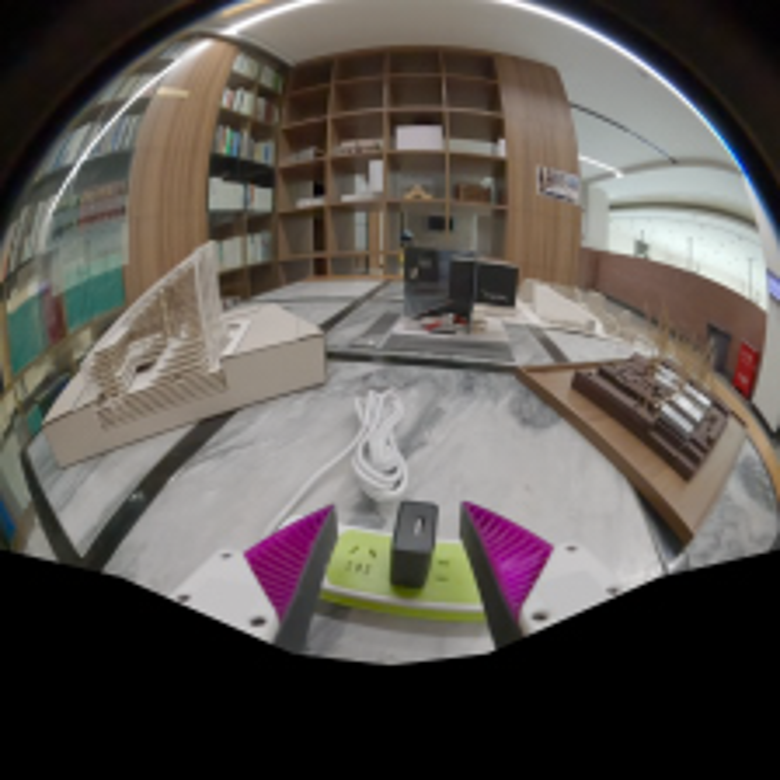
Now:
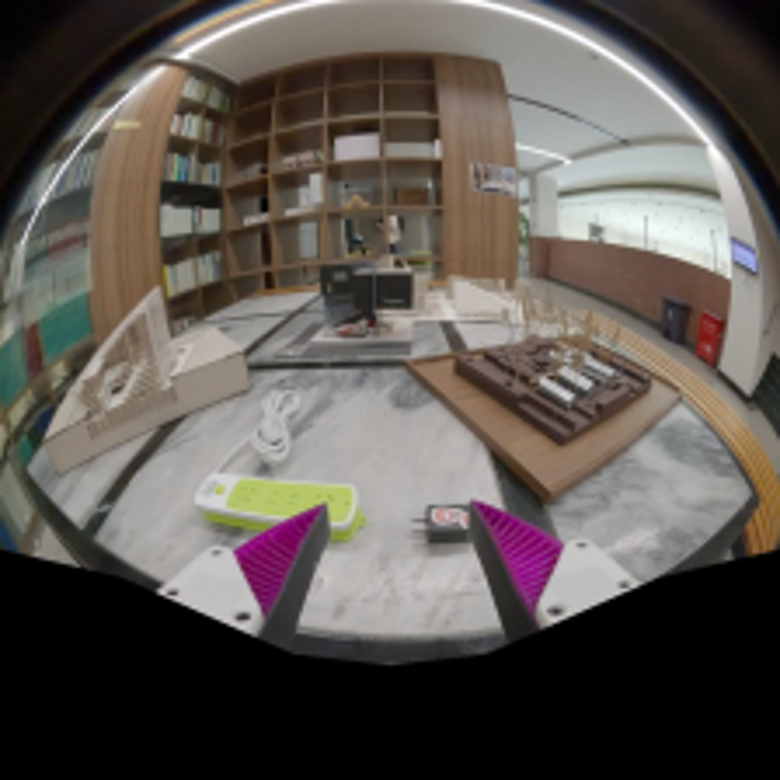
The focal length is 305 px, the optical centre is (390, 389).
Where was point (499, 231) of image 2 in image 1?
[562, 238]
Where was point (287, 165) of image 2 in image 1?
[346, 150]
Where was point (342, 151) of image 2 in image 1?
[404, 141]
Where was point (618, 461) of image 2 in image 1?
[720, 498]
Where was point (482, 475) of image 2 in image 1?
[633, 518]
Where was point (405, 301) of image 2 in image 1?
[509, 297]
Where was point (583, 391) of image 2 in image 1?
[696, 422]
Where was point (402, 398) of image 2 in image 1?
[525, 414]
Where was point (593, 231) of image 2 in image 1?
[639, 248]
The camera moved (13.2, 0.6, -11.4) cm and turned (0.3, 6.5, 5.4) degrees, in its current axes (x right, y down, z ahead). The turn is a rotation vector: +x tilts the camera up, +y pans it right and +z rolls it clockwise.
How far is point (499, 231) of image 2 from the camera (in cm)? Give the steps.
Same point in image 1: (562, 238)
Lens distortion: too large to triangulate
Depth ≈ 241.4 cm
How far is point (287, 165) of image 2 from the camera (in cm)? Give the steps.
Same point in image 1: (346, 150)
Lens distortion: too large to triangulate
Depth ≈ 223.5 cm
